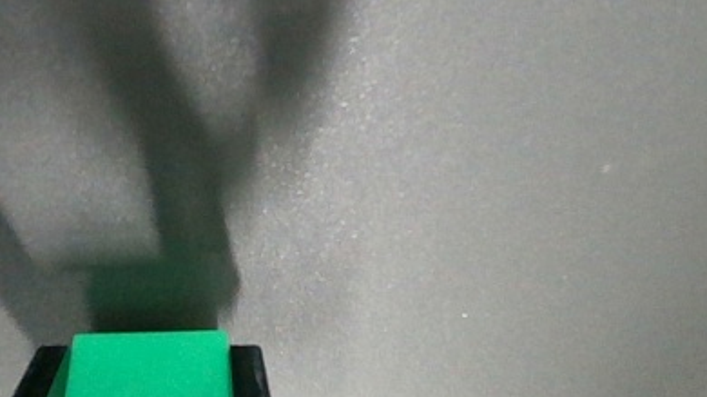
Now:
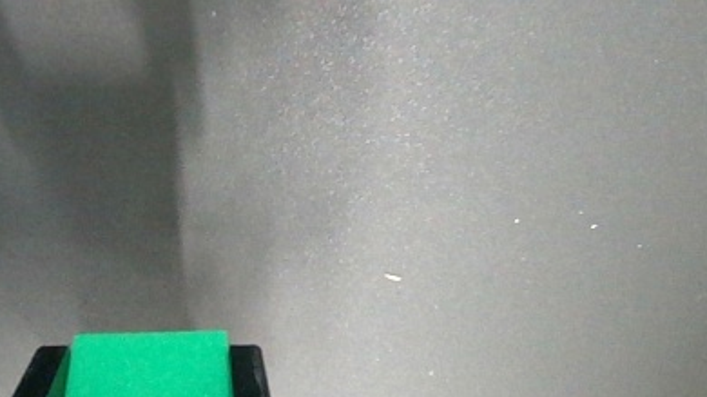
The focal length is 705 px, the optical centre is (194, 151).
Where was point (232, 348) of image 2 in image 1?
on the gripper
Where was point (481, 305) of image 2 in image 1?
out of view
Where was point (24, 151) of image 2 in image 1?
out of view
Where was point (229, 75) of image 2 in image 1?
out of view
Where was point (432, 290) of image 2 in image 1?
out of view
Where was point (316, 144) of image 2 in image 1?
out of view
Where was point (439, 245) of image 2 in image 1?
out of view
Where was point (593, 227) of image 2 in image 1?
out of view
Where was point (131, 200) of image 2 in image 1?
out of view
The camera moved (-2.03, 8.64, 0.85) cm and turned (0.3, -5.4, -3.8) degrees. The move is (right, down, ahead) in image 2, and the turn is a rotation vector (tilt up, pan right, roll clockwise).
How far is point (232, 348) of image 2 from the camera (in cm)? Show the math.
In image 1: it moves with the camera, so can't triangulate
Depth by eye: about 15.6 cm
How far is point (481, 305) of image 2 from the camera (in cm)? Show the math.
In image 1: out of view, so can't triangulate
Depth by eye: about 22.4 cm
